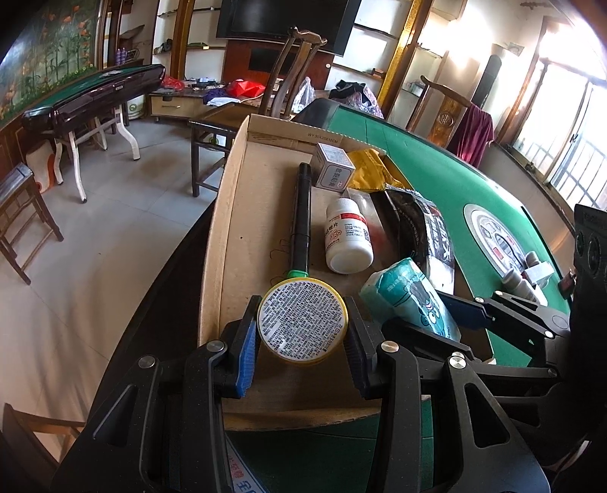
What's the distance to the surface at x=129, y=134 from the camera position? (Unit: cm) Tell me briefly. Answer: The surface at x=129, y=134 sits about 123.5 centimeters away.
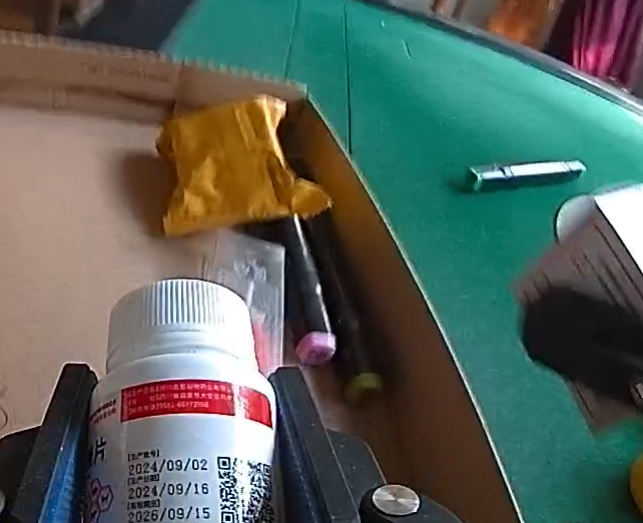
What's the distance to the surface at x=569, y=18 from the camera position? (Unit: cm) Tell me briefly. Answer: The surface at x=569, y=18 sits about 126.4 centimeters away.
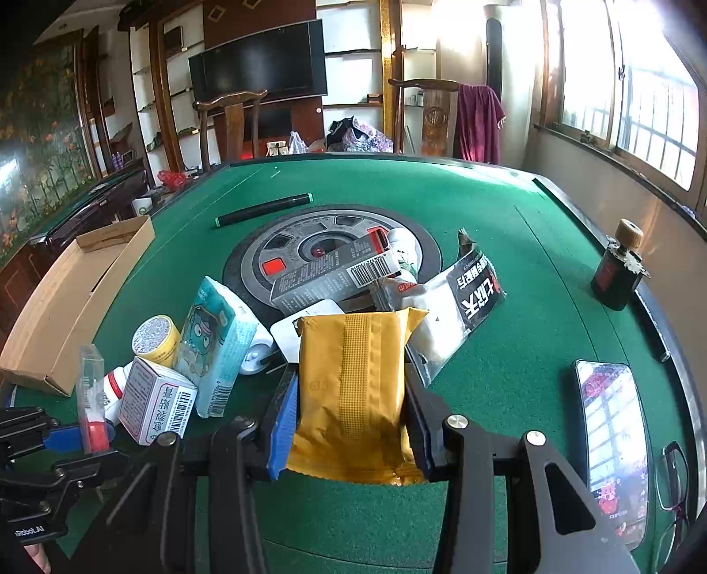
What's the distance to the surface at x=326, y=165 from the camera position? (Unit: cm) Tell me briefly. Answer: The surface at x=326, y=165 sits about 54.3 centimeters away.
